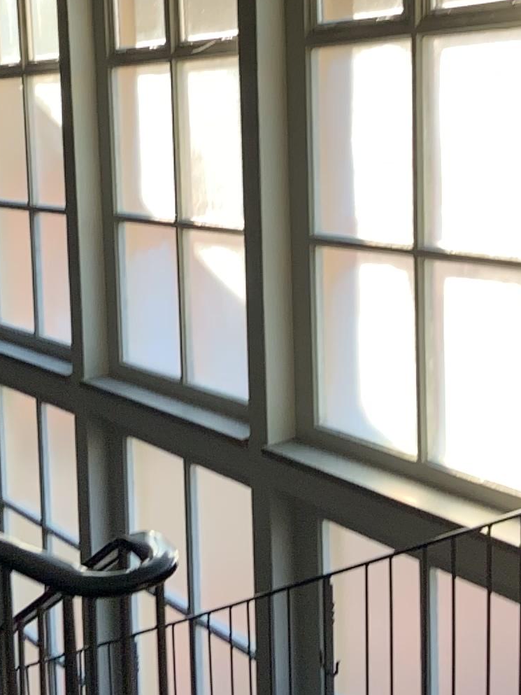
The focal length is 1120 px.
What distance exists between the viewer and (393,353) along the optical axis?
4.50m

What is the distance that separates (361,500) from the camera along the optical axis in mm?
4523

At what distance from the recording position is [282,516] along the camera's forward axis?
5060 mm

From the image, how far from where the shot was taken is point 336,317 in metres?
4.79

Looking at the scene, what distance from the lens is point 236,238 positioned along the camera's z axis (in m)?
4.97

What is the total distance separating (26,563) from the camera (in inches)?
62.8

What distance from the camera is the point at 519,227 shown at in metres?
3.99

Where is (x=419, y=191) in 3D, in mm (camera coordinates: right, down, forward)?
(602, -590, 4232)

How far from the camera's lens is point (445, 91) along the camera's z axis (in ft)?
13.5

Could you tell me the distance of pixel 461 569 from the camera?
13.5 ft

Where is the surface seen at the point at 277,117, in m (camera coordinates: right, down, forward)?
(0.08, -0.98, 4.74)
